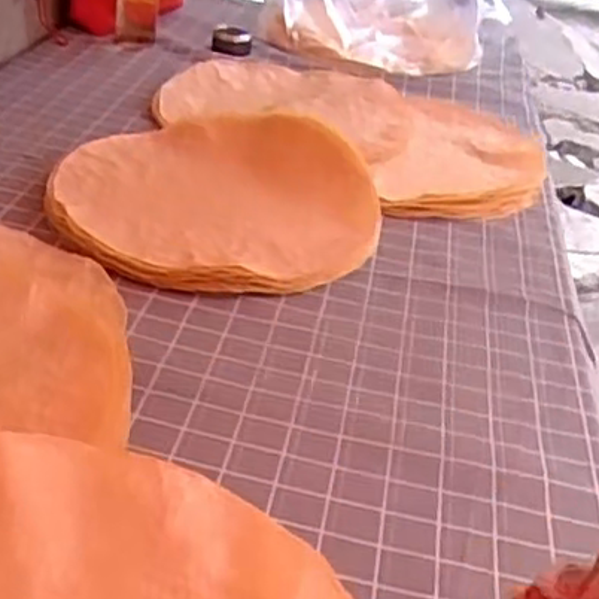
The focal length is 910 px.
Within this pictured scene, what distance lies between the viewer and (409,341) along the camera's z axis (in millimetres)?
852

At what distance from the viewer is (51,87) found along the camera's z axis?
1270mm

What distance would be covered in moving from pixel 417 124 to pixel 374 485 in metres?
0.74

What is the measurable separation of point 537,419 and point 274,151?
0.45 metres

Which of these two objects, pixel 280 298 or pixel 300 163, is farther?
pixel 300 163

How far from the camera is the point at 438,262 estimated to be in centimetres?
98.7

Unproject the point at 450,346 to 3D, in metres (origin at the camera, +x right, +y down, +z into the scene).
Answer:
(0.138, 0.043, 0.858)

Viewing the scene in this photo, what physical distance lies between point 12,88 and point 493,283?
2.359 feet

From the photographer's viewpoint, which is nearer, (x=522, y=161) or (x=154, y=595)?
(x=154, y=595)

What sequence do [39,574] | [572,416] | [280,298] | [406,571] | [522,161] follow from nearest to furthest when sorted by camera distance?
[39,574] → [406,571] → [572,416] → [280,298] → [522,161]

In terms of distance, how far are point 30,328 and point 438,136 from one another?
0.73 metres

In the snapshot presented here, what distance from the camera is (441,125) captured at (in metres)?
1.32

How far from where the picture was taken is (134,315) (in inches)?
32.25

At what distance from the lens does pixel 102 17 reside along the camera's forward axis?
1559 mm

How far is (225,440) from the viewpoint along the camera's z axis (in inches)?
27.60

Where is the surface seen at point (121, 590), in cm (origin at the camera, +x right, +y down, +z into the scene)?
(-10.8, 17.7, 55.7)

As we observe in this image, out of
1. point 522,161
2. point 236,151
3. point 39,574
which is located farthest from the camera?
point 522,161

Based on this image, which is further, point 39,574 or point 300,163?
point 300,163

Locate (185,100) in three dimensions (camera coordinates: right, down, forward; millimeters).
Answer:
(-155, -272, 1232)

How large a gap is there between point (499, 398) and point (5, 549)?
0.43m

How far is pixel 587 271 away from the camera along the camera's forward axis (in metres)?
2.40

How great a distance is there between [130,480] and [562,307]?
1.683 ft

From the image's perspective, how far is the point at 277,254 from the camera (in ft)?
3.00
